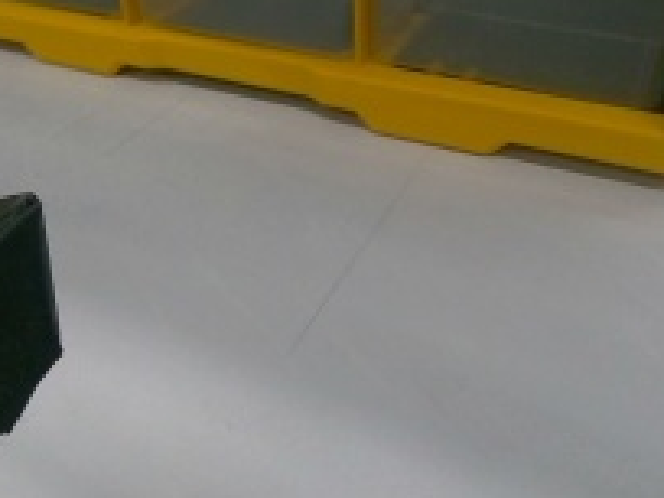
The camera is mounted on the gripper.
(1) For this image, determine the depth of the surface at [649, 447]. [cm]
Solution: approx. 17.3 centimetres
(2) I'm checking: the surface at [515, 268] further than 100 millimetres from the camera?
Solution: yep
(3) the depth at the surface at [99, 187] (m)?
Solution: approx. 0.271 metres
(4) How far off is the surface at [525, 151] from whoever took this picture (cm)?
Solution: approx. 27.6 centimetres
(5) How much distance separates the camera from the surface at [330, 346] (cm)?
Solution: approx. 20.4 centimetres
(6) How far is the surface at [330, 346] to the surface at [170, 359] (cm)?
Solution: approx. 4.5 centimetres
